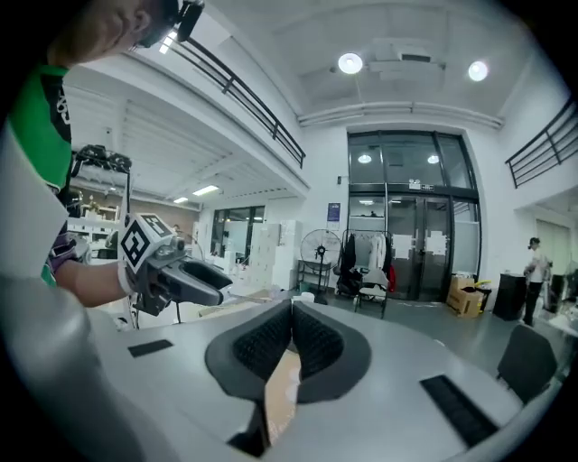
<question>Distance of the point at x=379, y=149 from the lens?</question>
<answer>about 309 centimeters</answer>
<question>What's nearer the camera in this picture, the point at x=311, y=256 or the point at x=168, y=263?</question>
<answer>the point at x=168, y=263</answer>
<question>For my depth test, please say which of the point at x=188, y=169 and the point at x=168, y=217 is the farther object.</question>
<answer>the point at x=168, y=217</answer>
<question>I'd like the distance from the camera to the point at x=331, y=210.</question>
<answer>about 329 centimeters</answer>
